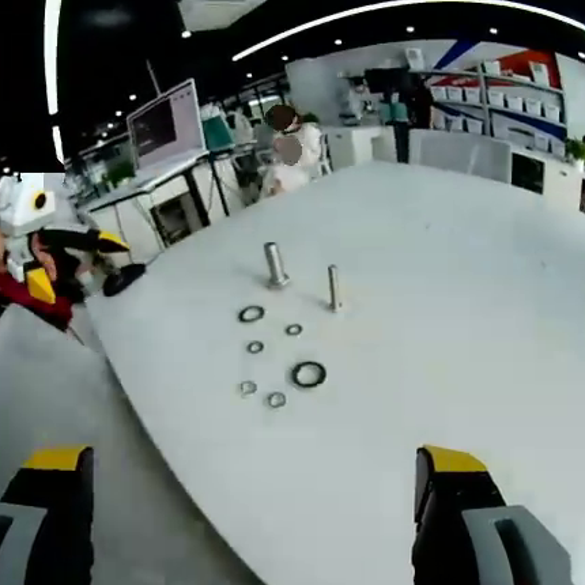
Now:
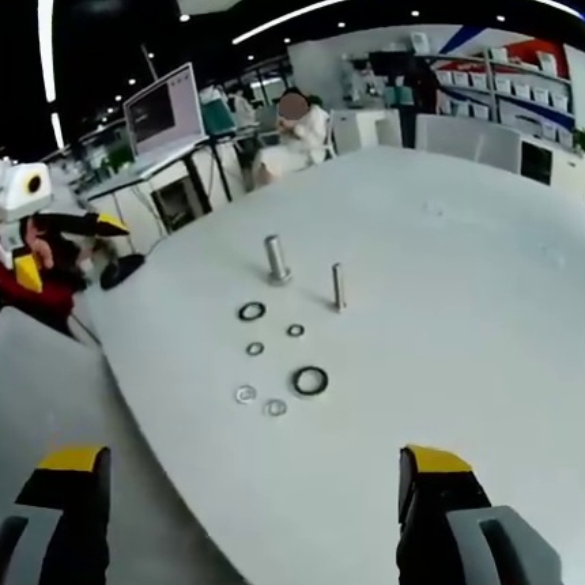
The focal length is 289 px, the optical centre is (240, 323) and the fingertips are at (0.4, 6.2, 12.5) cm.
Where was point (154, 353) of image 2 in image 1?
[156, 354]
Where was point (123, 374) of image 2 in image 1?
[125, 375]
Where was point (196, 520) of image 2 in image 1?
[204, 516]
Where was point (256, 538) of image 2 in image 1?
[263, 529]
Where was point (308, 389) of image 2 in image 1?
[307, 382]
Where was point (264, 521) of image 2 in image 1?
[270, 512]
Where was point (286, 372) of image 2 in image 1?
[285, 367]
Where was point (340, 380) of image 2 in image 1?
[337, 374]
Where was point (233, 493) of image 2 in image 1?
[238, 485]
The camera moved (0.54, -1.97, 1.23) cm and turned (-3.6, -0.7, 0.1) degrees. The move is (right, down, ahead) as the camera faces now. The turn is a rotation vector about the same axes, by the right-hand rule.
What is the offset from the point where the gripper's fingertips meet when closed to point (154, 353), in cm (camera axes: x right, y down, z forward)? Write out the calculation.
Same point in image 1: (156, 354)
Lens distortion: small
With the camera's turn undone = (156, 354) rotated by (3.6, 0.7, -0.1) degrees = (160, 336)
Shift in y = 336 - 353 = -17 px
Pixels from centre = 336 - 323 = 13 px
Depth = (focal length * move down - pixels from centre * move ahead) / shift = (289 * (-1.97) - 13 * 1.23) / (-17) = (-569.33 - 15.99) / (-17) = -585.32 / (-17) = 34.4 cm
Right of the camera ~ -10.6 cm
Down from the camera ~ 3.6 cm
From the fingertips = (right, down, depth) - fingertips = (-10.6, 3.6, 34.4) - (0.4, 6.2, 12.5) = (-11.0, -2.6, 21.9) cm
Would the fingertips close on that exact spot? no
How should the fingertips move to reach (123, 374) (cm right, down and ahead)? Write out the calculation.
Same point in image 1: (125, 375)
Lens distortion: small
With the camera's turn undone = (125, 375) rotated by (3.6, 0.7, -0.1) degrees = (130, 356)
Shift in y = 356 - 374 = -18 px
Pixels from centre = 356 - 323 = 33 px
Depth = (focal length * move down - pixels from centre * move ahead) / shift = (289 * (-1.97) - 33 * 1.23) / (-18) = (-569.33 - 40.59) / (-18) = -609.92 / (-18) = 33.9 cm
Right of the camera ~ -14.7 cm
Down from the camera ~ 6.4 cm
From the fingertips = (right, down, depth) - fingertips = (-14.7, 6.4, 33.9) - (0.4, 6.2, 12.5) = (-15.1, 0.2, 21.4) cm
Would the fingertips close on that exact spot? no
